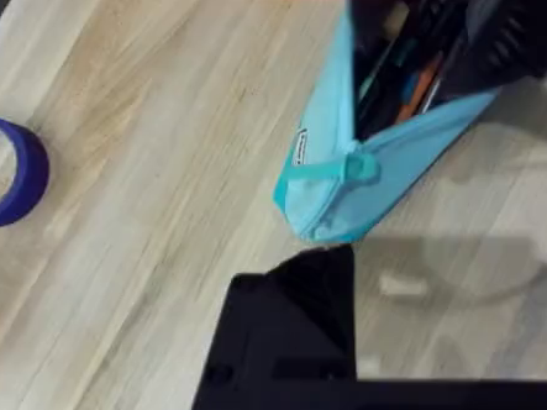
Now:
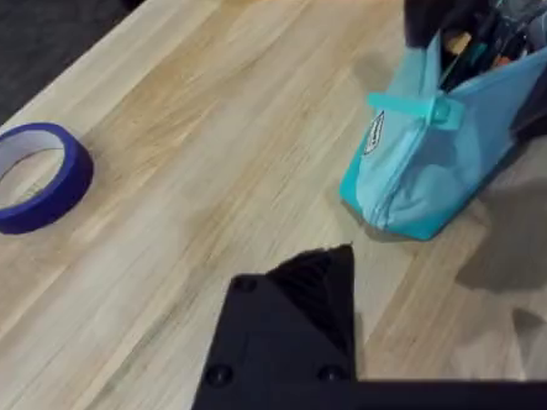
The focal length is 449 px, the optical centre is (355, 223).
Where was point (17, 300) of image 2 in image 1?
[15, 289]
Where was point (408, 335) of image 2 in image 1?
hidden
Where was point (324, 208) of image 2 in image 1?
[263, 205]
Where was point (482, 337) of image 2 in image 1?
[392, 328]
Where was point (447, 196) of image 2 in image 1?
[366, 214]
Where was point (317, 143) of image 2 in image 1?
[255, 133]
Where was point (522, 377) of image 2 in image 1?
[420, 360]
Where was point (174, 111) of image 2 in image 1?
[112, 90]
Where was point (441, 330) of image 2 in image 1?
[360, 321]
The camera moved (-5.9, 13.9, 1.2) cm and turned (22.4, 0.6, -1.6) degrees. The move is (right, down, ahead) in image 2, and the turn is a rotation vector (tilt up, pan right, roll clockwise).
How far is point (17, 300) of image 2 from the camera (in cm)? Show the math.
In image 1: (15, 289)
Lens distortion: small
Without the rotation = (15, 289) rotated by (-22.4, -0.6, 1.6) degrees = (-48, 480)
Disparity in y = 480 - 300 = 180 px
Pixels from centre = 480 - 223 = 257 px
Depth = (focal length * move down - pixels from centre * move ahead) / disparity = (449 * 13.9 - 257 * 1.2) / 180 = (6241.1 - 308.4) / 180 = 5932.7 / 180 = 33.0 cm
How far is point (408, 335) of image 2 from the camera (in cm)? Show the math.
In image 1: hidden, so can't triangulate
Estimated depth: about 29.0 cm
